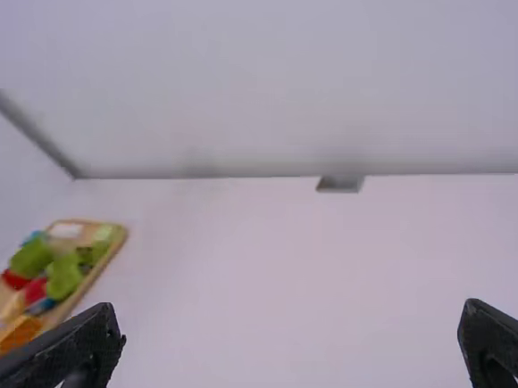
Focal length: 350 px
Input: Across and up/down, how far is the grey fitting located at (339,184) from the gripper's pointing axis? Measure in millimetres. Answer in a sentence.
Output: The in-plane displacement from the gripper axis to the grey fitting located at (339,184) amounts to 71 mm right and 129 mm down.
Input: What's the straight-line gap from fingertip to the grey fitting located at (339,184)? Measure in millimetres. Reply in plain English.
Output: Straight-line range from the fingertips to the grey fitting located at (339,184): 400 mm.
